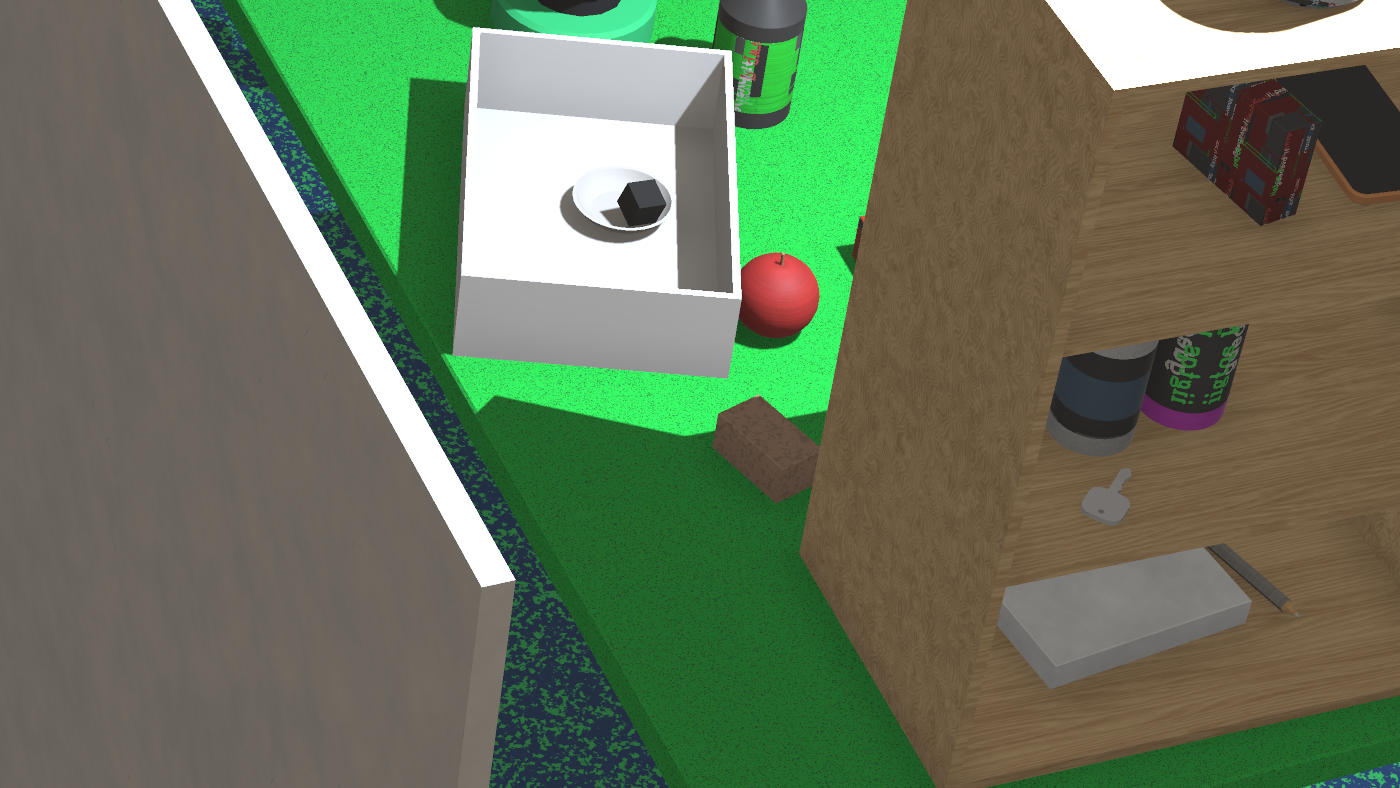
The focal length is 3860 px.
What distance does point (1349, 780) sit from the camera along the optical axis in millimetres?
3906

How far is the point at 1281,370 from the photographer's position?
2.566 metres

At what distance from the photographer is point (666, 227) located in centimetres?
291.3

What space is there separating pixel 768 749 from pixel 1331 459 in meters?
0.412

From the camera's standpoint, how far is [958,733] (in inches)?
97.07

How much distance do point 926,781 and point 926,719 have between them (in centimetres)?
4.1

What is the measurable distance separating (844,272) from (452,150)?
0.318 meters

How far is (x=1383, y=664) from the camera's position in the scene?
2.639 m

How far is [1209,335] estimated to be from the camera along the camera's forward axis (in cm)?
245.4

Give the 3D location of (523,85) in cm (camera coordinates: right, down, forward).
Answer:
(-13.6, -23.9, 298.2)

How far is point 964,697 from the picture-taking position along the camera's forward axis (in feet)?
8.030

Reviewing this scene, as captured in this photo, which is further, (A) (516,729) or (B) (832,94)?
(A) (516,729)

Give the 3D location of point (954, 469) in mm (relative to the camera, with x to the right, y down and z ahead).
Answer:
(159, 47, 2406)

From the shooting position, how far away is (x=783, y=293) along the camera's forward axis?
2.795 m

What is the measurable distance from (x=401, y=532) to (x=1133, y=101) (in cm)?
57.3

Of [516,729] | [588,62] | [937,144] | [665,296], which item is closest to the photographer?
[937,144]

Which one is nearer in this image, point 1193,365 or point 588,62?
point 1193,365
